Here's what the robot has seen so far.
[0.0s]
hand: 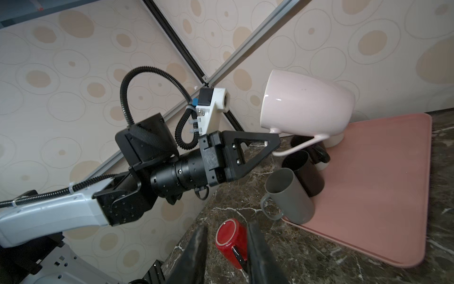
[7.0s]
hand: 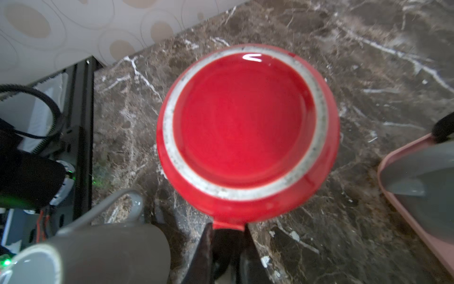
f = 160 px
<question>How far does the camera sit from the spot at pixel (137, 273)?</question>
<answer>136mm</answer>
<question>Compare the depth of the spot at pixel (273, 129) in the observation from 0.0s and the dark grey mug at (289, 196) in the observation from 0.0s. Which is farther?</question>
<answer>the dark grey mug at (289, 196) in the observation from 0.0s</answer>
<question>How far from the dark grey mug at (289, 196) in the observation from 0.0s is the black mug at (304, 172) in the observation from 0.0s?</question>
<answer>81mm</answer>
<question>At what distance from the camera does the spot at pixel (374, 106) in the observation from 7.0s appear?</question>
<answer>212mm</answer>
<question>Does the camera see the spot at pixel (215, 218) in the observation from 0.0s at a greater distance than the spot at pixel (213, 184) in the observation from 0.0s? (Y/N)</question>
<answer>Y</answer>
